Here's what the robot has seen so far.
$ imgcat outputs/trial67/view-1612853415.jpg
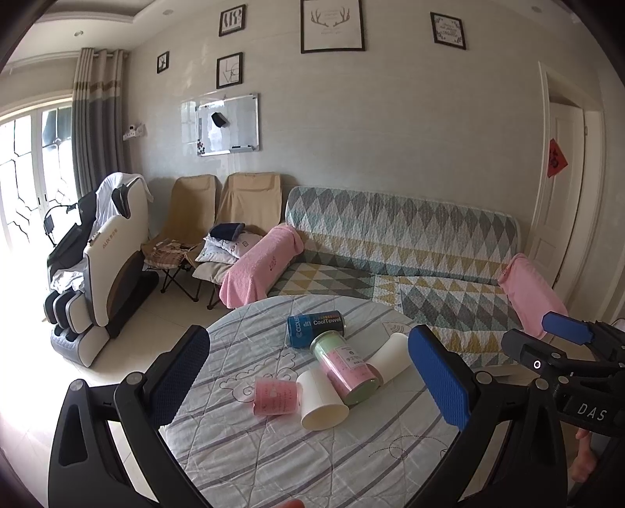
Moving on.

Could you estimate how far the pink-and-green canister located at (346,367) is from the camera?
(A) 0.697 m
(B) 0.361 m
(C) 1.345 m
B
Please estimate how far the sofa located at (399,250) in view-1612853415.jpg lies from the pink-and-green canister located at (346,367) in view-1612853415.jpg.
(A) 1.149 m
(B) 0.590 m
A
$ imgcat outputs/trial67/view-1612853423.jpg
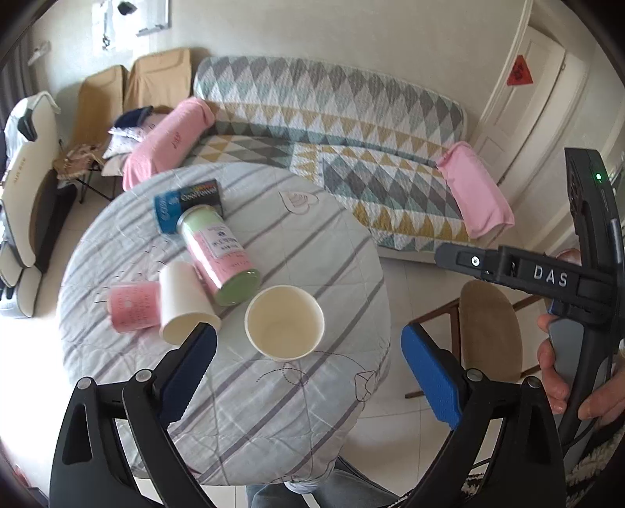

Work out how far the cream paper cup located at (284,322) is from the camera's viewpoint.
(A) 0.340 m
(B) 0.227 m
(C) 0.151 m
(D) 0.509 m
B
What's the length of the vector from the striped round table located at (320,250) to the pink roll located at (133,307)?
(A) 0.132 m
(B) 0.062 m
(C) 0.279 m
C
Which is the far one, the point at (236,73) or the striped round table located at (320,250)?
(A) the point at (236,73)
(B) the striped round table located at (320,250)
A
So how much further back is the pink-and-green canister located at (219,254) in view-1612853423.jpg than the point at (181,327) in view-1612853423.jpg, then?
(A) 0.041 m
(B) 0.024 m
A
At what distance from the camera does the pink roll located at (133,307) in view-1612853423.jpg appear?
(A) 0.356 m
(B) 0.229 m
B
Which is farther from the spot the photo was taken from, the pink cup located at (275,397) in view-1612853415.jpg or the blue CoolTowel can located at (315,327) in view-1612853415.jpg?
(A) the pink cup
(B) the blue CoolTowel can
B
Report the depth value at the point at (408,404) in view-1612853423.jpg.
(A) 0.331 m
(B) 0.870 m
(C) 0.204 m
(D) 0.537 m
B
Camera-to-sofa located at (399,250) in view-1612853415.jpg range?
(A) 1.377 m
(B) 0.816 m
A
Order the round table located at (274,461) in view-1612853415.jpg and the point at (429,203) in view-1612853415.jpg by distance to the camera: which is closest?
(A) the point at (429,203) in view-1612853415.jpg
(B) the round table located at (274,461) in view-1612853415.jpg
B
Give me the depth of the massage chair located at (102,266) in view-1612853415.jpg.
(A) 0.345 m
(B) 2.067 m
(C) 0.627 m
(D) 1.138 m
D
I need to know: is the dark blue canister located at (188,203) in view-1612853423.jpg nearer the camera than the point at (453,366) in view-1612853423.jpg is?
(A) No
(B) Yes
A
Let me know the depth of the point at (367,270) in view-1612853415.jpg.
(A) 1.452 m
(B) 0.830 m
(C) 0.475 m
A
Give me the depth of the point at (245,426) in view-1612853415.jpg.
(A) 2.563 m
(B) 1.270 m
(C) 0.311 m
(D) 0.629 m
C
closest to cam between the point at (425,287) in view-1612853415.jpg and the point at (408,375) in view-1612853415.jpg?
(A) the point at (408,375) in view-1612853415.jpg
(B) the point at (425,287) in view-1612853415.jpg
A
